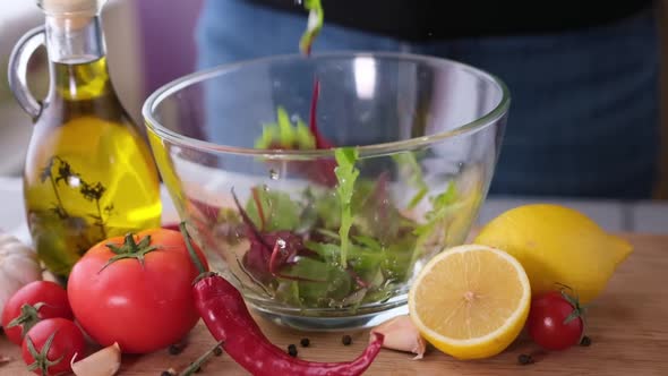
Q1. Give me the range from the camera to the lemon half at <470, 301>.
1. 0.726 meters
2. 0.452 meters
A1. 1

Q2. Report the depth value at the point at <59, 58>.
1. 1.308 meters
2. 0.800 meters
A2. 2

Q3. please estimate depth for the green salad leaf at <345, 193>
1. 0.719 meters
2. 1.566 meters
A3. 1

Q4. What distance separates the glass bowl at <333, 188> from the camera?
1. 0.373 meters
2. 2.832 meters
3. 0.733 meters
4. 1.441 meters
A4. 3

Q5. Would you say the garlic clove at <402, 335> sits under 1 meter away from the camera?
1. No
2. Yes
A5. 2

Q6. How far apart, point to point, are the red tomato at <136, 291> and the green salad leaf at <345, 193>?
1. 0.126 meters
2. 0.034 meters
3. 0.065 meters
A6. 1

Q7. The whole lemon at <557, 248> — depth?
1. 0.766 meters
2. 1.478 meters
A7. 1

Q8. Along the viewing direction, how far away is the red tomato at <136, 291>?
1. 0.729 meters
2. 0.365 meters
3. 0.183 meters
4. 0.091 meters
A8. 1

